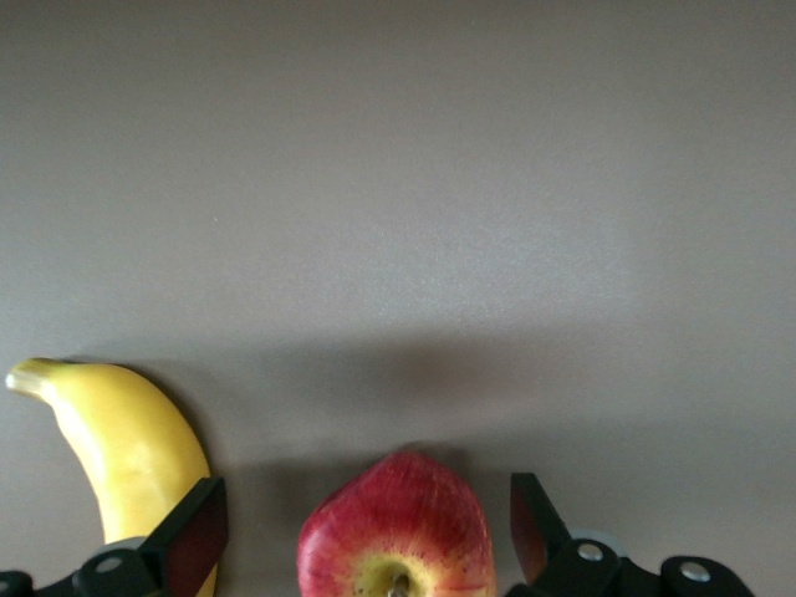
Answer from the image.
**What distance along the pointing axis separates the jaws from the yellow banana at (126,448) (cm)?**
2.7 centimetres

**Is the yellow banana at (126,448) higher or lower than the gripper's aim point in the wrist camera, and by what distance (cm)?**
0.2 centimetres up

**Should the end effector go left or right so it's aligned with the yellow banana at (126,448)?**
Left

